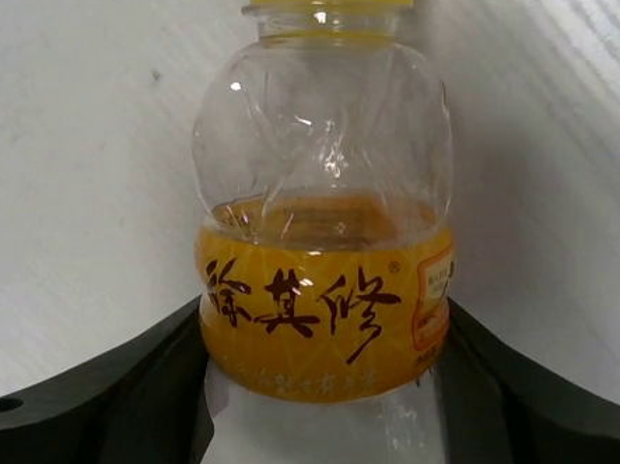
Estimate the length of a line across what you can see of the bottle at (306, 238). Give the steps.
Actual size ≈ 5.0 cm
Edges: (198, 237), (451, 240)
Size in pixels = sqrt((451 - 198)^2 + (240 - 237)^2) = 253 px
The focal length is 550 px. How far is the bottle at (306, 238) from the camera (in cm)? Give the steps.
Distance = focal length * actual size / size in pixels = 550 * 5.0 / 253 = 10.9 cm
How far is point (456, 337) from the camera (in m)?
0.12
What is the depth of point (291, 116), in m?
0.11
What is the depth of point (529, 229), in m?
0.14
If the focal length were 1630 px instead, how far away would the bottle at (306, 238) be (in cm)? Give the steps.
Distance = focal length * actual size / size in pixels = 1630 * 5.0 / 253 = 32.2 cm
